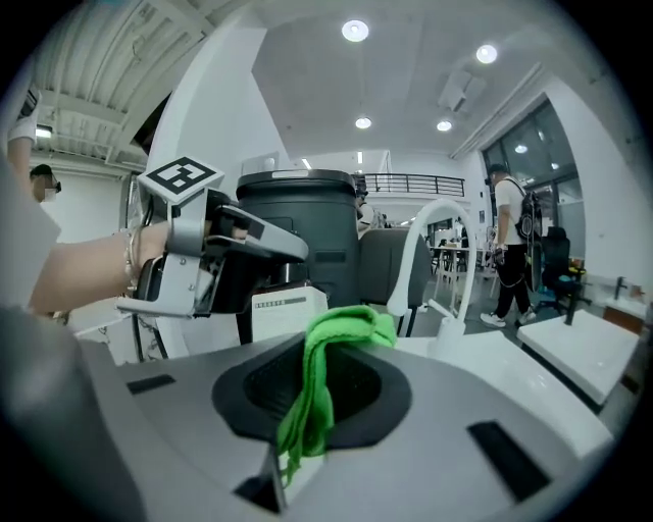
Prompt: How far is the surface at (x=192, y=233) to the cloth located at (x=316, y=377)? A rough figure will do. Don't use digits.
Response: one hundred thirty-six millimetres

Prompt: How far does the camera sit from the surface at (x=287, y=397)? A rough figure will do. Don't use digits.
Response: seventy-eight millimetres

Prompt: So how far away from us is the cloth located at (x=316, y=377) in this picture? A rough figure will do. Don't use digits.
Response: ninety-one millimetres

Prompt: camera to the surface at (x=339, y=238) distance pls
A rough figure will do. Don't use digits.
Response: five hundred seventy-nine millimetres

